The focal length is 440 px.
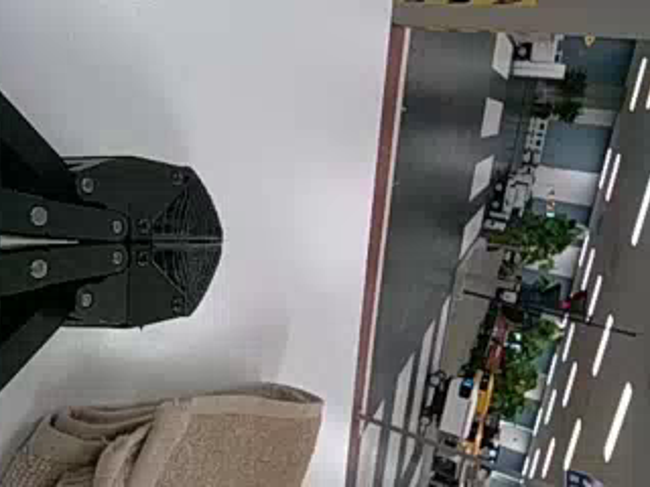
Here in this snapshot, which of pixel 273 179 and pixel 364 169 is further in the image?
pixel 364 169

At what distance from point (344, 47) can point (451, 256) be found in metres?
5.92

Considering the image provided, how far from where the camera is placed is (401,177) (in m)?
3.33

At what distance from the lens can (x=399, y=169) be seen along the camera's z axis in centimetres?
325.2

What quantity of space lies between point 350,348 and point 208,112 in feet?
1.14

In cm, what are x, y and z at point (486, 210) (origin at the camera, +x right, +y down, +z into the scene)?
(317.0, -65.9, 836.3)

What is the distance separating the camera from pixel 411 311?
4.57 metres

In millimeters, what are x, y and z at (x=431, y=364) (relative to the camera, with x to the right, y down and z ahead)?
(1534, 1733, 6193)

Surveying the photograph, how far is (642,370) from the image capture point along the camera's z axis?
531.8 cm

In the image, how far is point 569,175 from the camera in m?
12.03

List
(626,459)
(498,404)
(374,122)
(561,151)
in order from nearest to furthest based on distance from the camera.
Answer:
(374,122)
(626,459)
(498,404)
(561,151)

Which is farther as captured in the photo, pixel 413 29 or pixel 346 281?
pixel 413 29

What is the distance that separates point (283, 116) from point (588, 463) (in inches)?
343.66

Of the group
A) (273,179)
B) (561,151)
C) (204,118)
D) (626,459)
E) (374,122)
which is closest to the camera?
(204,118)

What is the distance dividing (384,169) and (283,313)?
8.906 feet

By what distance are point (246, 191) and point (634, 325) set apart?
24.791ft

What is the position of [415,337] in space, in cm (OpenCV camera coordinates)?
(103.6, 107.7, 494.7)

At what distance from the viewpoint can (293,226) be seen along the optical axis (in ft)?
1.15

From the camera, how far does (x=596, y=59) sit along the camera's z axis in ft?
36.47

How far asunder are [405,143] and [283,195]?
3.07 metres

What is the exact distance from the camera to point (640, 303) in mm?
6040

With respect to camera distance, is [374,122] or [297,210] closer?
[297,210]

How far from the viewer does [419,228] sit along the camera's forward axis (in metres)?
4.14
